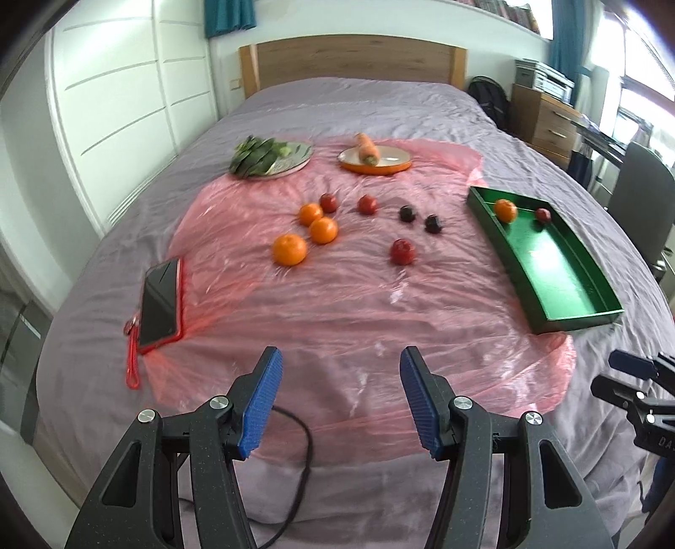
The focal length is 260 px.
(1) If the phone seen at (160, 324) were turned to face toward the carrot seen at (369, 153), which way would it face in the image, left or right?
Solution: Right
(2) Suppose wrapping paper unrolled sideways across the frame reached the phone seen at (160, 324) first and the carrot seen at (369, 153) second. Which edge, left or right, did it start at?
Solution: Left
